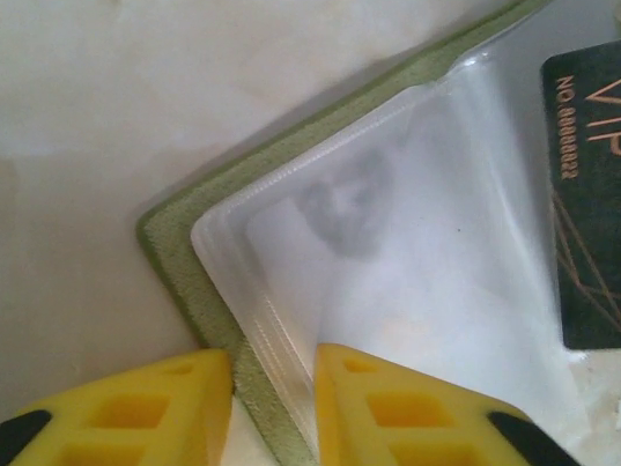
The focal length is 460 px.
Sideways move to line up with the black VIP card at pixel (594, 207), please. Measure in inches.
right by 3.5 inches
How much approach distance remains between the fingertips and the black VIP card at pixel (594, 207), in inches?
approximately 1.6 inches
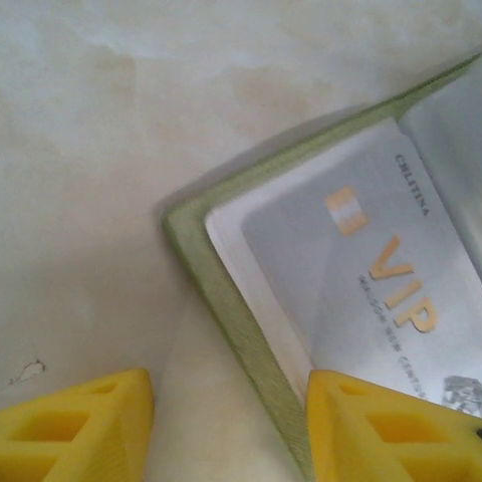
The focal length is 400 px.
Sideways move to line up with the VIP card at pixel (391, 301), please. Measure in inches.
right by 1.7 inches
How much approach distance remains between the fingertips and the card holder at pixel (212, 270), in inches?
approximately 0.6 inches
